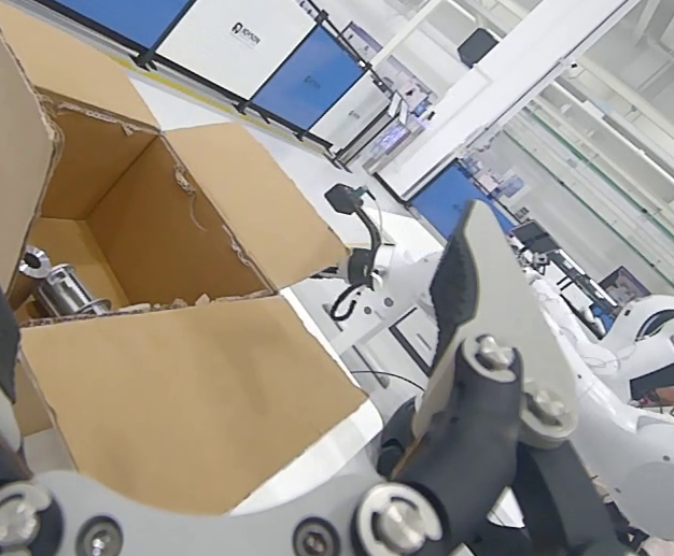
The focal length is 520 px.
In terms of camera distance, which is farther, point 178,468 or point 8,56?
point 178,468

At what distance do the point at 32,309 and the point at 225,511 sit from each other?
0.287 metres

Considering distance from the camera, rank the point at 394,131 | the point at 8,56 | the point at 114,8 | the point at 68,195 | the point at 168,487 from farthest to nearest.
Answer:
the point at 394,131 > the point at 114,8 > the point at 68,195 > the point at 168,487 > the point at 8,56

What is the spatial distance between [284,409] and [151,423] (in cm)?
12.0

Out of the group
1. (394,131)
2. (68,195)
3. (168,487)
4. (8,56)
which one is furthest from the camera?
(394,131)

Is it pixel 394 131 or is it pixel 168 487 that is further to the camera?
pixel 394 131

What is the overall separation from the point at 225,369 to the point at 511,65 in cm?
646.7

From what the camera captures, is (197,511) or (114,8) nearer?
(197,511)

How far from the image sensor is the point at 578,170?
707.9 centimetres

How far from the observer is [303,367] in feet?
1.405

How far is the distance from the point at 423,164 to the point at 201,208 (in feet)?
19.682

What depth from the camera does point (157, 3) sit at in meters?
2.795

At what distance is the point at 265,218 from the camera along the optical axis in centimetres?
55.9

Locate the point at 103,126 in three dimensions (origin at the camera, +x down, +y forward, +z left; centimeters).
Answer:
(-15.1, 47.4, 23.2)

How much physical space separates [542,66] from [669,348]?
503.8cm

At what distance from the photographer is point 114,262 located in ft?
1.877

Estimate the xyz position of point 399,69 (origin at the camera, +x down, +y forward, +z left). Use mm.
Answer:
(-2561, 6359, -811)

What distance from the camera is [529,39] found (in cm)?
593.6

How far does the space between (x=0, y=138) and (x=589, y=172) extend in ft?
25.305

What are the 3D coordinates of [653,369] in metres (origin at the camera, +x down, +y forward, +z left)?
(0.268, 1.864, -0.950)

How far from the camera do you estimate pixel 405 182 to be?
6.365 m

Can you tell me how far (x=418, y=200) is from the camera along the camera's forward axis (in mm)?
6720

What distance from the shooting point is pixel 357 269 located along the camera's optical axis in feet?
2.509
